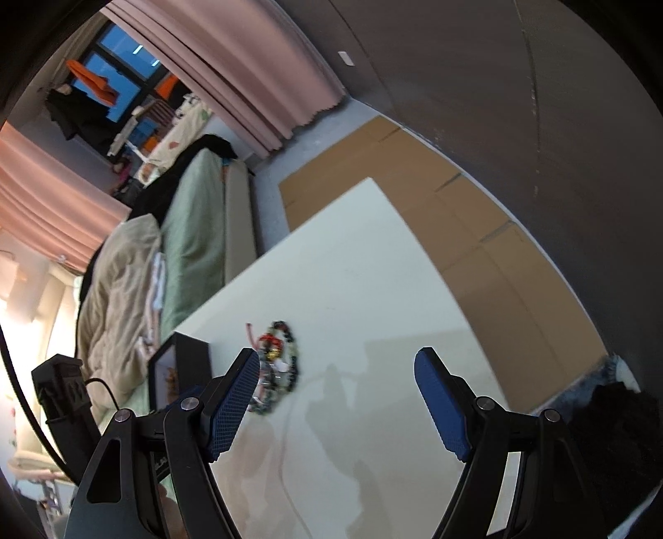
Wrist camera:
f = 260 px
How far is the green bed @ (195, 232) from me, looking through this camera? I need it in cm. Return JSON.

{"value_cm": 67.8}

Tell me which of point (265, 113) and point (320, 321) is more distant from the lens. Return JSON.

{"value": "point (265, 113)"}

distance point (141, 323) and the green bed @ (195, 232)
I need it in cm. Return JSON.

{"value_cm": 32.5}

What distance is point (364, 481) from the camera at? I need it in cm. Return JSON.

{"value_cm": 16.0}

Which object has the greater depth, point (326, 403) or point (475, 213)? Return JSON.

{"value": "point (475, 213)"}

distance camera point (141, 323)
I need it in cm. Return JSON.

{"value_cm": 47.1}

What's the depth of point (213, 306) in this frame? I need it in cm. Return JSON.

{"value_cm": 36.1}

